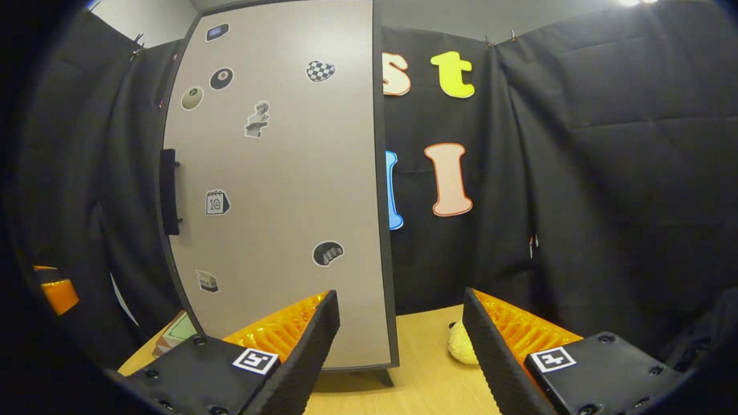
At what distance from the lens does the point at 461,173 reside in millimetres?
933

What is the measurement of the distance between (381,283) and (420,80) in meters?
0.90

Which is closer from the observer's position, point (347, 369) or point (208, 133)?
point (208, 133)

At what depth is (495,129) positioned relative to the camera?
871mm

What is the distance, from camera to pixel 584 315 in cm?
57.7

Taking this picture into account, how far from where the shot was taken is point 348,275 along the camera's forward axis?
39.0cm

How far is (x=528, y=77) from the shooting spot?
30.33 inches

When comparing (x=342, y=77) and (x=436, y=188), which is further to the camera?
(x=436, y=188)

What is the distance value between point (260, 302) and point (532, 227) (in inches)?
36.21

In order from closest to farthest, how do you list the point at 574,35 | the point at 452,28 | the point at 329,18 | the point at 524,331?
1. the point at 524,331
2. the point at 329,18
3. the point at 574,35
4. the point at 452,28

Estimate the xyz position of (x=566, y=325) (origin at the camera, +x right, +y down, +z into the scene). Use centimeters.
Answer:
(67.7, 50.6, 63.0)

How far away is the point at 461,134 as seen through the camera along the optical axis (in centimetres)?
92.4

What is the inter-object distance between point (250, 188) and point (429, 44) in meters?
1.03

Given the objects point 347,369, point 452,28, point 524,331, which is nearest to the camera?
point 524,331

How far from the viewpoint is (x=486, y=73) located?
2.985 ft

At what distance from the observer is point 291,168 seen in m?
0.36

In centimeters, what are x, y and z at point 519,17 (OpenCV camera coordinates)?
(71.8, -107.2, 77.5)

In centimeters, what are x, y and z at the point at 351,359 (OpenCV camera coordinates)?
(-4.3, 32.9, 41.4)

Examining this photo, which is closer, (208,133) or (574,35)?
(208,133)

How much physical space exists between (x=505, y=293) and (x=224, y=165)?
1.01 meters

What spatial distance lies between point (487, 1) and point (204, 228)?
5.370ft

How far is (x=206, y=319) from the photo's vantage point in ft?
1.20

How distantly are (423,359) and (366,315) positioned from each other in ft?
1.19
